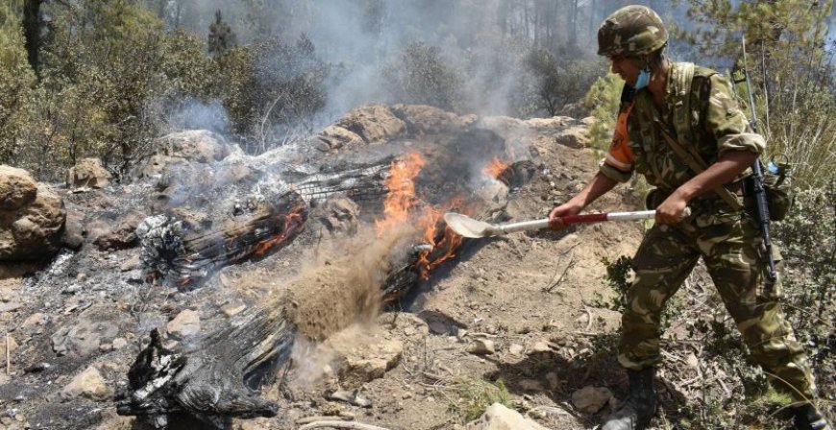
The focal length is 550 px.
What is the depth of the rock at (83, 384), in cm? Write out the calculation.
Edges: (60, 392), (113, 391)
True size ≈ 30.2 cm
Apparent size = √((113 − 60)² + (392 − 391)²) = 53 px
Distance = focal length × true size ÷ apparent size = 550 × 30.2 ÷ 53 = 313.4 cm
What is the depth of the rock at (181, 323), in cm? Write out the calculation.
Edges: (166, 325), (200, 325)
True size ≈ 23.6 cm
Apparent size = 200 − 166 = 34 px
Distance = focal length × true size ÷ apparent size = 550 × 23.6 ÷ 34 = 381.8 cm
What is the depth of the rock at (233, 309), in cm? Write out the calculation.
Edges: (221, 313), (245, 303)
True size ≈ 18.4 cm
Apparent size = √((245 − 221)² + (313 − 303)²) = 26 px
Distance = focal length × true size ÷ apparent size = 550 × 18.4 ÷ 26 = 389.2 cm
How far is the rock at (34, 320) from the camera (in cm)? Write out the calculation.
Edges: (19, 326), (48, 318)
True size ≈ 21.6 cm
Apparent size = √((48 − 19)² + (326 − 318)²) = 30 px
Distance = focal length × true size ÷ apparent size = 550 × 21.6 ÷ 30 = 396.0 cm
